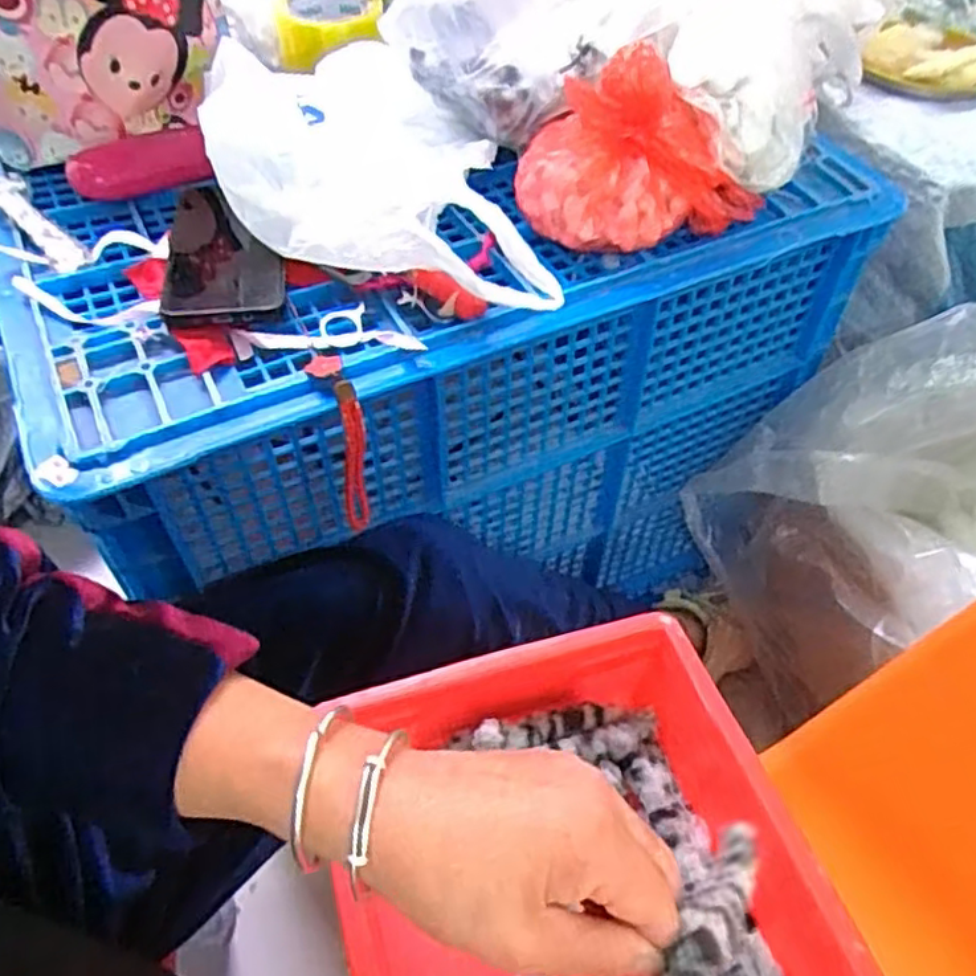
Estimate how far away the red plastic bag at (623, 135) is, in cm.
57.0
